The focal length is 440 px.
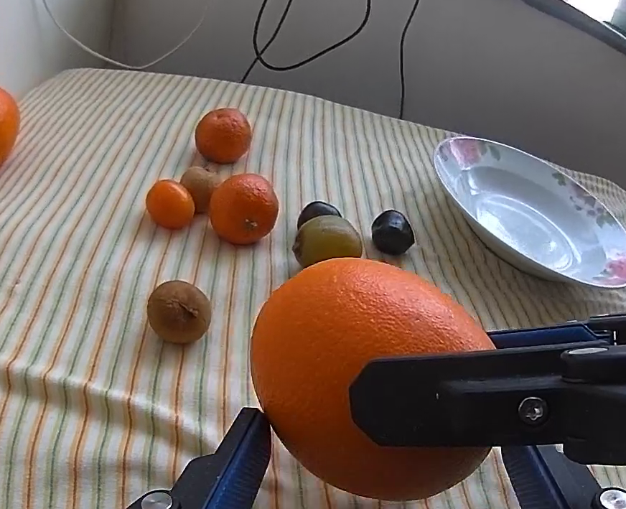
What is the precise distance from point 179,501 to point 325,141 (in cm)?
30.2

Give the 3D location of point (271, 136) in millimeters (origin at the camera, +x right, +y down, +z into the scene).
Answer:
(-34, -90, 331)

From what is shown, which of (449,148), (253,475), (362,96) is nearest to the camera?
(253,475)

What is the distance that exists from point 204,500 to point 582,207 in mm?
365

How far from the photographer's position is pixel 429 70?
524mm

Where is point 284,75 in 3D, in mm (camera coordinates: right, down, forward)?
(-42, -225, 525)

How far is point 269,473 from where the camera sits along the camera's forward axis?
0.14 m

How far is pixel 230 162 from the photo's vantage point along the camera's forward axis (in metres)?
0.30

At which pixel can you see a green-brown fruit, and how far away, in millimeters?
[331, 243], 210 millimeters

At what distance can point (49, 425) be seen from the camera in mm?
133

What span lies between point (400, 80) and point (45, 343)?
50.8 centimetres

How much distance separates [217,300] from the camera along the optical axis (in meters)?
0.20

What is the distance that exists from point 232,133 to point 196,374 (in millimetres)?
169

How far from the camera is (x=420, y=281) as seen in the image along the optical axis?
11.4 cm

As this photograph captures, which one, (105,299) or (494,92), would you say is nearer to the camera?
(105,299)

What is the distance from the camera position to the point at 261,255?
0.23m

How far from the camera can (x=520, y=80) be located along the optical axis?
52.3cm

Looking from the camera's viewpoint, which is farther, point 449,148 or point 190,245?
point 449,148

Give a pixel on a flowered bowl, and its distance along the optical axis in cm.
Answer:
(604,246), 29.3 cm
